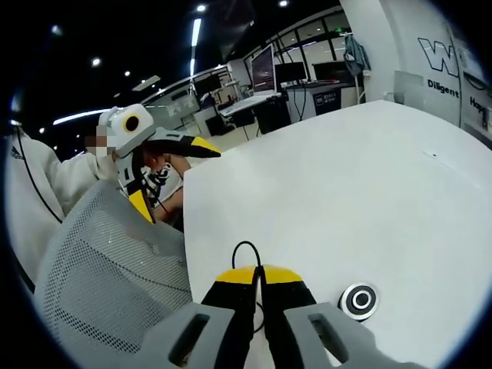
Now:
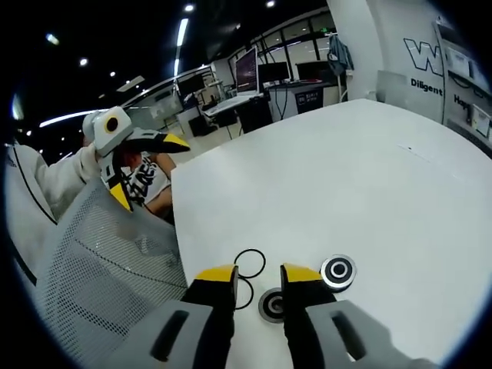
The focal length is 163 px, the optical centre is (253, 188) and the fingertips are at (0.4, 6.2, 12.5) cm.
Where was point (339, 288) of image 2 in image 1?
[359, 320]
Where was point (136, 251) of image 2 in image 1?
[146, 253]
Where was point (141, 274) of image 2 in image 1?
[149, 279]
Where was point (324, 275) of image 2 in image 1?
[344, 304]
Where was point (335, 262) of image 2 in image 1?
[358, 291]
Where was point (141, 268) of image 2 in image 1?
[150, 272]
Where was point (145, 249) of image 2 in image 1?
[157, 250]
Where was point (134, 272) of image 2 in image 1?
[142, 277]
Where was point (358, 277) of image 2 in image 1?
[381, 308]
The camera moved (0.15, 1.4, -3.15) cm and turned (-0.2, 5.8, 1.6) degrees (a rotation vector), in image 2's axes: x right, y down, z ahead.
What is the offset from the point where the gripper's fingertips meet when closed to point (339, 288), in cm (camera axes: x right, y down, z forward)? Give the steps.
Same point in image 1: (359, 320)
Lens distortion: too large to triangulate
Depth: about 13.0 cm
Right of the camera: about 9.1 cm
Down from the camera: about 10.6 cm
From the fingertips = (right, down, depth) - fingertips = (9.1, 10.6, 13.0) - (0.4, 6.2, 12.5) = (8.7, 4.4, 0.5) cm
If I closed now, would that point be between the fingertips? no
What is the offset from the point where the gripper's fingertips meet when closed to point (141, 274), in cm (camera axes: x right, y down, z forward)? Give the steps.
Same point in image 1: (149, 279)
Lens distortion: too large to triangulate
Depth: about 16.1 cm
Right of the camera: about -15.5 cm
Down from the camera: about 11.9 cm
From the fingertips = (right, down, depth) - fingertips = (-15.5, 11.9, 16.1) - (0.4, 6.2, 12.5) = (-15.9, 5.7, 3.6) cm
If I closed now, would that point be between the fingertips? no
